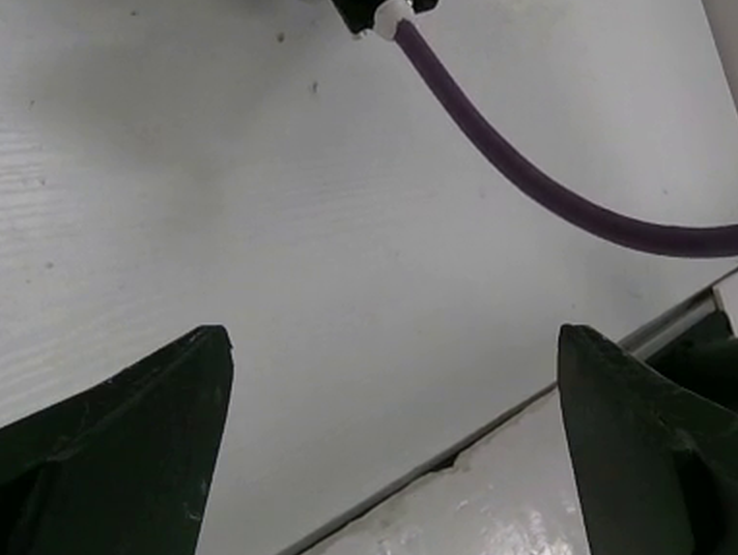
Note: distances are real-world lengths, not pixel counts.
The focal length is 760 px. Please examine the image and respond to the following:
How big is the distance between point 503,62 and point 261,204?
219 mm

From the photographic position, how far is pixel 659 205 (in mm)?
571

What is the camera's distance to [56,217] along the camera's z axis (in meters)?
0.261

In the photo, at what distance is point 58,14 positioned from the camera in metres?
0.275

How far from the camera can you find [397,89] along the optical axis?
39.2cm

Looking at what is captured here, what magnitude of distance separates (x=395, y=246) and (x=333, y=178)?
0.046 meters

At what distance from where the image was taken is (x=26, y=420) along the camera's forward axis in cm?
9.9

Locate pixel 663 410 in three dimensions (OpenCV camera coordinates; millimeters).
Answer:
(37, 17, 94)

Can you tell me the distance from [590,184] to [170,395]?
0.438 m

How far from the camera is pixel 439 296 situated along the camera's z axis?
0.382 meters

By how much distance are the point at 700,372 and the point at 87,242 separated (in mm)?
400

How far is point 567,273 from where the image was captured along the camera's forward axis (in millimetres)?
464

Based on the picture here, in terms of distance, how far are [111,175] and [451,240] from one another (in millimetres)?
182

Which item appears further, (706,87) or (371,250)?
(706,87)

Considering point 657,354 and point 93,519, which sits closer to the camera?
point 93,519

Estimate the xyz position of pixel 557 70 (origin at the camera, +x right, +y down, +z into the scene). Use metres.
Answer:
(0.129, -0.142, 0.507)

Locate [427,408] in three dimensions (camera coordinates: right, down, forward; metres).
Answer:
(0.028, 0.062, 0.361)

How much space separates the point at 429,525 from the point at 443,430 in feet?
0.146

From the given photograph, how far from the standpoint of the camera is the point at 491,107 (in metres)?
0.446

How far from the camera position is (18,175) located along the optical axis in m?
0.255

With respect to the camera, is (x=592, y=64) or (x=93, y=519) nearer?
(x=93, y=519)

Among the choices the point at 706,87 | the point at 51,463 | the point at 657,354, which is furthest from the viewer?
the point at 706,87

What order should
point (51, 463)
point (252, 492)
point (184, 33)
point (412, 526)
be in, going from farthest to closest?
point (412, 526) → point (184, 33) → point (252, 492) → point (51, 463)
